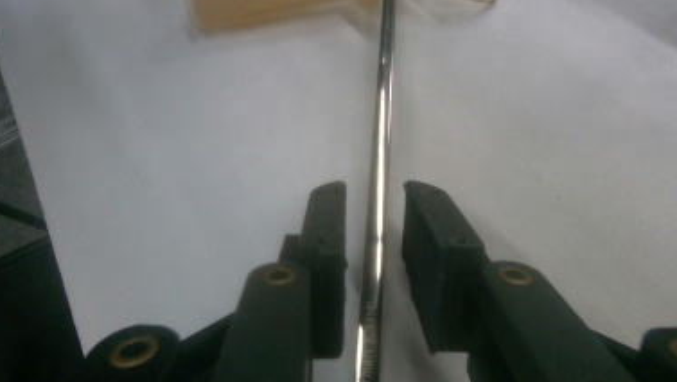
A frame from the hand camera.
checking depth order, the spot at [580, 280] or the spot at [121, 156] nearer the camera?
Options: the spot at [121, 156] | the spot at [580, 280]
the spot at [580, 280]
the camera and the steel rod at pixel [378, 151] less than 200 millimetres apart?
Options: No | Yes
Yes
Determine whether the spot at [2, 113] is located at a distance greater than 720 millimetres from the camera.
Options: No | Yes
Yes
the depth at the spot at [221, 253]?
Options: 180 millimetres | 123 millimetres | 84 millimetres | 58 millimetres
123 millimetres
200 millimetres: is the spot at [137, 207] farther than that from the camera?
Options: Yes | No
No
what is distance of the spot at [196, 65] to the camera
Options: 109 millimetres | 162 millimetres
162 millimetres
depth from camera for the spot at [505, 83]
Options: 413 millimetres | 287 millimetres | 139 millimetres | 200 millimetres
139 millimetres
